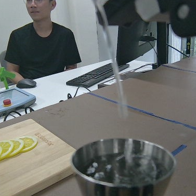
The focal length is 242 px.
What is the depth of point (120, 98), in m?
0.719
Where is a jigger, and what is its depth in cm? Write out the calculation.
Location: (124, 191)
Edges: (79, 185), (167, 185)
Span in pixels = 167 - 79 = 88 px
Physical span ≈ 3.9 cm
Distance from the camera = focal length · physical span / span in pixels = 242 · 3.9 / 88 = 10.7 cm
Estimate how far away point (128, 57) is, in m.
1.002
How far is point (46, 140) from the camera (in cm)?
48.8
